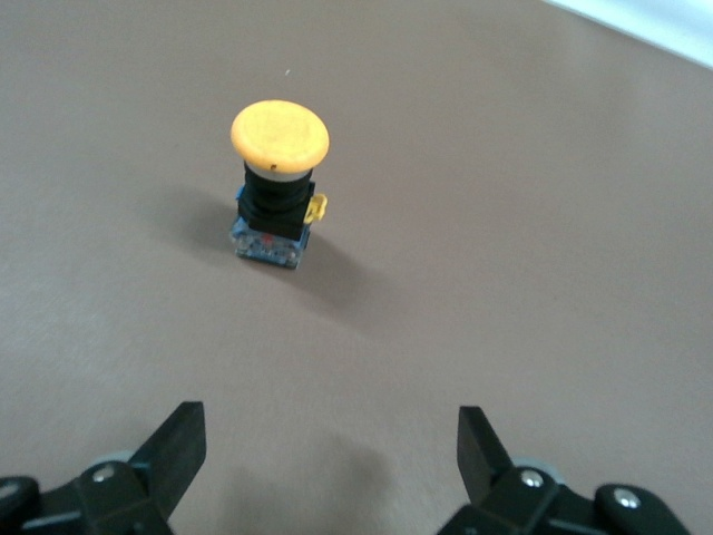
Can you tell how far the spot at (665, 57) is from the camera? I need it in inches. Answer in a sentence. In camera coordinates, the spot at (665, 57) has a depth of 17.1 inches.
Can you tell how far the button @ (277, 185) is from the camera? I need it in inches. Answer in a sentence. In camera coordinates, the button @ (277, 185) has a depth of 6.7 inches.
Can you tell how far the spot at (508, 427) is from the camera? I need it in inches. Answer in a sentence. In camera coordinates, the spot at (508, 427) has a depth of 7.9 inches.
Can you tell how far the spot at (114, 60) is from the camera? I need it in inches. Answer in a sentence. In camera coordinates, the spot at (114, 60) has a depth of 10.9 inches.
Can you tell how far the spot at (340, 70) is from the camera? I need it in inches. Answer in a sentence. In camera coordinates, the spot at (340, 70) has a depth of 12.5 inches.
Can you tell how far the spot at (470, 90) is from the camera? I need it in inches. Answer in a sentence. In camera coordinates, the spot at (470, 90) has a depth of 13.3 inches.
